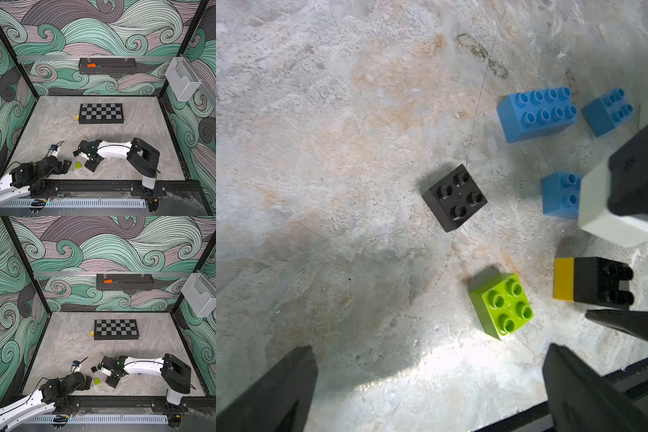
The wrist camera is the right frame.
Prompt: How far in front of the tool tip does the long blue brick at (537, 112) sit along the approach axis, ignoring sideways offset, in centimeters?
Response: 15.5 centimeters

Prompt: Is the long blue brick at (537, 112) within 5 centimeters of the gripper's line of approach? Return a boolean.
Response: False

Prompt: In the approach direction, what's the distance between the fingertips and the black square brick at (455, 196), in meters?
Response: 0.092 meters

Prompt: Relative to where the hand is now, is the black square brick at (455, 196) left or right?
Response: Right

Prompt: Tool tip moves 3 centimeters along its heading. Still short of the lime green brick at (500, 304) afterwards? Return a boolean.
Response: True

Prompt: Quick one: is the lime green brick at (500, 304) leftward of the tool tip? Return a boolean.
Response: False

